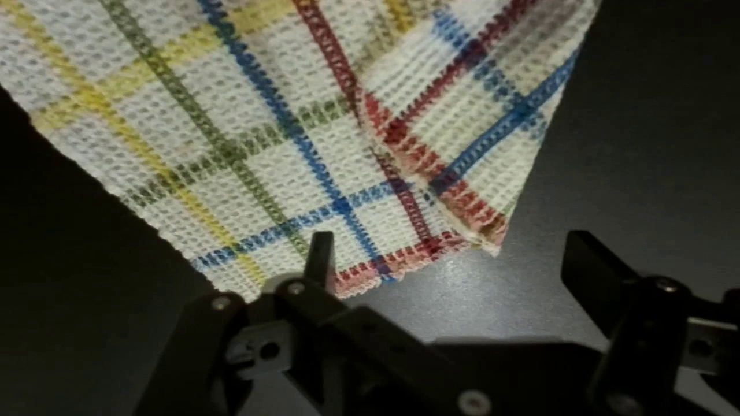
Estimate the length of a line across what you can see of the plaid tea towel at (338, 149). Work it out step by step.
Real span ≈ 18.9 cm
Edges: (57, 149), (539, 149)
Apparent span = 539 - 57 = 482 px
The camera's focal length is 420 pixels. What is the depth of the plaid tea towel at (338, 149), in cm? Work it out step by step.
Distance = focal length * real span / apparent span = 420 * 18.9 / 482 = 16.5 cm
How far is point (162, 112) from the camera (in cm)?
15.8
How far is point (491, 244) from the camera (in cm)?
19.6
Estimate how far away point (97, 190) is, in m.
0.18
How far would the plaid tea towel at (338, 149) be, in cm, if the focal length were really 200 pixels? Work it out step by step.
Distance = focal length * real span / apparent span = 200 * 18.9 / 482 = 7.8 cm
